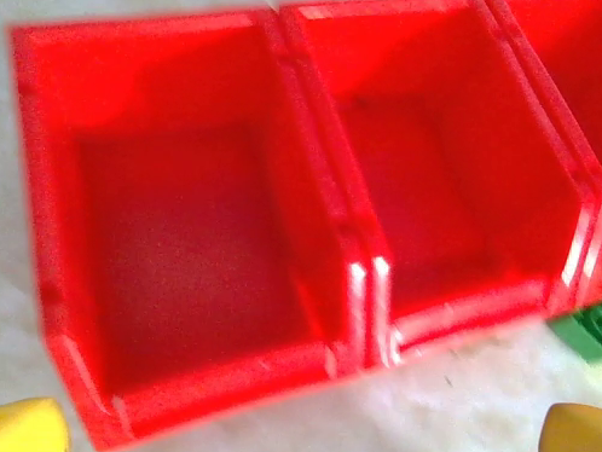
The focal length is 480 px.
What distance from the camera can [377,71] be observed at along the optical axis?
300mm

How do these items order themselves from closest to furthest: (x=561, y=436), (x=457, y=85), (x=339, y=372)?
(x=561, y=436) → (x=339, y=372) → (x=457, y=85)

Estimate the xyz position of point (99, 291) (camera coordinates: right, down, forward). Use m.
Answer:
(-0.101, 0.033, 0.237)

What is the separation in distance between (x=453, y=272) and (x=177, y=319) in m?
0.160

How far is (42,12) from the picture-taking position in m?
0.310

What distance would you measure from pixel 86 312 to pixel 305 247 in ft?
0.343

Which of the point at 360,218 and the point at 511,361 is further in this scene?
the point at 511,361

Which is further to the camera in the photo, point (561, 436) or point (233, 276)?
point (233, 276)

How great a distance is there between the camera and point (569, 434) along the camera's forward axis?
0.273 ft

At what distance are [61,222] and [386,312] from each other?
0.140m

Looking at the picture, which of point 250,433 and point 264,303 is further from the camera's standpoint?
point 264,303

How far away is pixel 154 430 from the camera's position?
19.1cm

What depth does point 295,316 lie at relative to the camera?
254mm

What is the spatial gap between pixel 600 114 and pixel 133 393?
342mm

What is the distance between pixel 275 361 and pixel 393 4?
0.636 feet

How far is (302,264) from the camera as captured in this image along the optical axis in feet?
0.825

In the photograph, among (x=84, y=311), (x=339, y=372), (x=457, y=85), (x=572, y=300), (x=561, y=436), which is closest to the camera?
(x=561, y=436)

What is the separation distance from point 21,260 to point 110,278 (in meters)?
0.047

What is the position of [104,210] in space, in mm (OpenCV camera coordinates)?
(-107, -8, 259)

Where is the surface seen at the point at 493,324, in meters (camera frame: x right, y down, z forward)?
(0.099, 0.050, 0.240)

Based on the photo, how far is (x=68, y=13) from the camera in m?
0.313

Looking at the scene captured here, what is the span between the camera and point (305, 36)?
0.765 ft

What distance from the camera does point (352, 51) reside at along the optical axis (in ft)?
0.905
